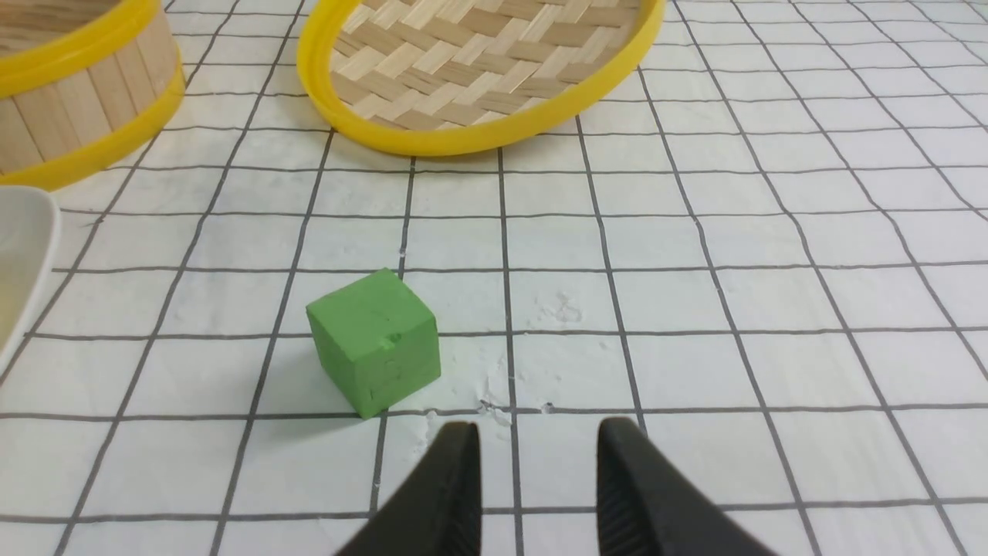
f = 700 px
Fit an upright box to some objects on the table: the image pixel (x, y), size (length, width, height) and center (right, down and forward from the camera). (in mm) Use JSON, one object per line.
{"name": "green cube", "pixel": [374, 338], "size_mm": [36, 33, 37], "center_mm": [-44, 27, 260]}

